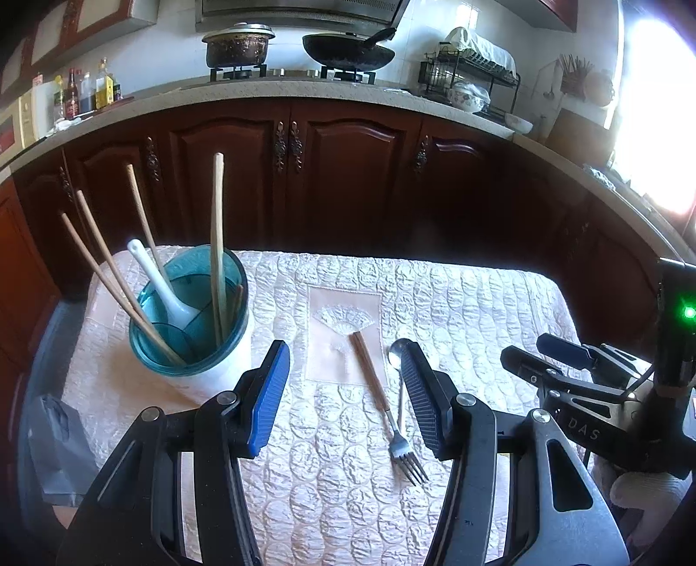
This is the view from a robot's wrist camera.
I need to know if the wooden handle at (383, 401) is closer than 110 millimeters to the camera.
no

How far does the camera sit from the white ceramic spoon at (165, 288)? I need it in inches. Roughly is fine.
9 inches

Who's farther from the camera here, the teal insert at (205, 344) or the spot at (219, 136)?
the spot at (219, 136)

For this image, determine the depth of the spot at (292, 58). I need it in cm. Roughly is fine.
85 centimeters

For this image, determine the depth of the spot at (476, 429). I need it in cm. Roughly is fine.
6 centimeters

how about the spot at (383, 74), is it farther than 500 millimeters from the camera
yes

